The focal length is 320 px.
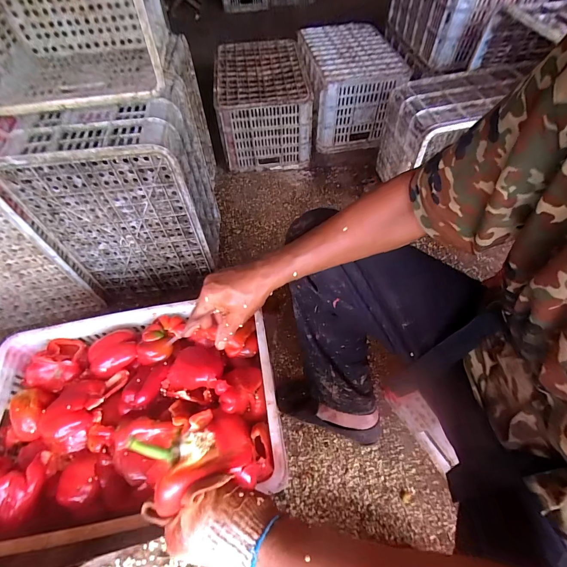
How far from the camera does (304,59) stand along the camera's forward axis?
1.312 metres

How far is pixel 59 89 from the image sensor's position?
2.076ft

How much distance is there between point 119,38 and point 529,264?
0.919 m

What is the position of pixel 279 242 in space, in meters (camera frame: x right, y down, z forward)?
(-0.013, -0.145, 1.113)

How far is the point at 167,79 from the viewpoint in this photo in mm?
697

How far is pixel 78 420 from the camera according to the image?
523 mm

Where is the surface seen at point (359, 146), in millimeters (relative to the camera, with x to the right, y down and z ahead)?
(331, -594, 1377)

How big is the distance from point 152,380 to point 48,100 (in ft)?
1.867

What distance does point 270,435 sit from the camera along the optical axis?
0.510 metres

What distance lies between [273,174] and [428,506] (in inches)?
45.62

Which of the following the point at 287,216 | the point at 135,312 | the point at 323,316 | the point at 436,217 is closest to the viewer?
the point at 436,217

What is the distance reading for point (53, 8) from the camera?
2.204 feet

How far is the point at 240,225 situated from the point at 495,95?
89.7 cm

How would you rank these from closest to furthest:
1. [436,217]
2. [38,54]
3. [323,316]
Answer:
[436,217]
[323,316]
[38,54]

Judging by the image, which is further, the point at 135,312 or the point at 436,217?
the point at 135,312

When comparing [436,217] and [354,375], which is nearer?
[436,217]

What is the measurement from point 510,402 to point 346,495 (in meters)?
0.502

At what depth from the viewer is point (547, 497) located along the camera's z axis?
30.3 cm

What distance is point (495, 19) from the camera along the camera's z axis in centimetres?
95.7

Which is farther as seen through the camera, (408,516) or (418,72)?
(418,72)

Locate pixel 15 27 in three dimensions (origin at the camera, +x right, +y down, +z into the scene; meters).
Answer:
(-0.578, -0.552, 0.685)

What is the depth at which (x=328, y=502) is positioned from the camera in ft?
2.295

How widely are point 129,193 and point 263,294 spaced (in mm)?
415
